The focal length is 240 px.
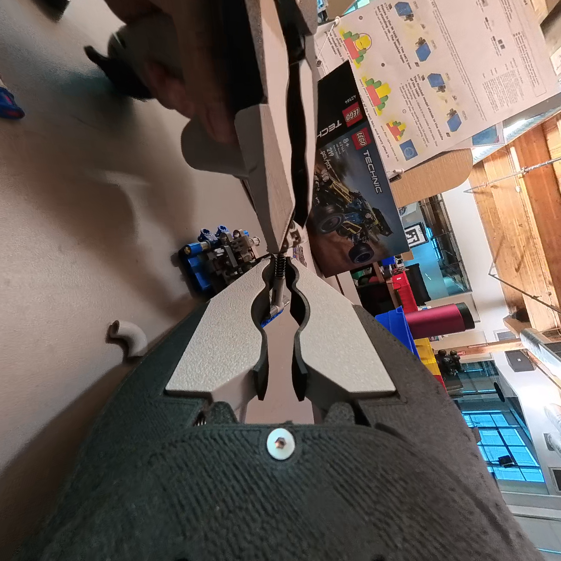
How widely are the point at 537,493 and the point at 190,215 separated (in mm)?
8173

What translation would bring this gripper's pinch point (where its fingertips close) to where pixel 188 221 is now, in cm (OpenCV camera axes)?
(-6.7, -2.9, 1.8)

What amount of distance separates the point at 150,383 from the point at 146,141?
0.539 feet

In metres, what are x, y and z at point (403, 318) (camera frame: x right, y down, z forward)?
(0.216, 0.067, 0.414)

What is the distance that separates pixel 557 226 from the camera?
13.145 ft

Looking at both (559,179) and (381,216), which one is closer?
(381,216)

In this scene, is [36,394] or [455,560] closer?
[455,560]

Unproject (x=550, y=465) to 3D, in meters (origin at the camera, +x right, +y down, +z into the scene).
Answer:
(5.363, 3.663, 4.673)

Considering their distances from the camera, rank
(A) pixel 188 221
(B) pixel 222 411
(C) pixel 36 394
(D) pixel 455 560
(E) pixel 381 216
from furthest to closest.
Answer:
(E) pixel 381 216 → (A) pixel 188 221 → (C) pixel 36 394 → (B) pixel 222 411 → (D) pixel 455 560

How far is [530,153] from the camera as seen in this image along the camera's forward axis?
381.6cm

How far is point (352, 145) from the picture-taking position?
1.019 feet

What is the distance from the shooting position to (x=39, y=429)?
0.080 m

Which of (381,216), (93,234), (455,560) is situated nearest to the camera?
(455,560)

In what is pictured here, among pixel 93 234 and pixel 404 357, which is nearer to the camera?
pixel 404 357

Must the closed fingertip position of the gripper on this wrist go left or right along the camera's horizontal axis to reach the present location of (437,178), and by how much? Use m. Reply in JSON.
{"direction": "right", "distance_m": 0.286}

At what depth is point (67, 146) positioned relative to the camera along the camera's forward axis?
115 millimetres

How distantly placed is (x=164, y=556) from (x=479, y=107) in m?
0.642

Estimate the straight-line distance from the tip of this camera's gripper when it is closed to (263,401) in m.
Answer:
0.114

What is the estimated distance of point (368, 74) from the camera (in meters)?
0.406

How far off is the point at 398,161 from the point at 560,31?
3.798m

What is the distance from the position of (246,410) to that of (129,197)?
0.155 metres

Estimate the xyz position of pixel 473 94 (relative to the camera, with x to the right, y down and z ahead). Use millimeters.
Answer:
(343, -332, 419)

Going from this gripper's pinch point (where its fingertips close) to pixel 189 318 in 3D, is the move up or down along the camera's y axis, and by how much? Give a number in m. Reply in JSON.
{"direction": "down", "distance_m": 0.028}

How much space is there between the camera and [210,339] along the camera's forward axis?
79mm

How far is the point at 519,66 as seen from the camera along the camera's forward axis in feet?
1.421

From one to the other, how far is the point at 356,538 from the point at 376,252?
372 millimetres

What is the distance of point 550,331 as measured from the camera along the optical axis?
15.715 feet
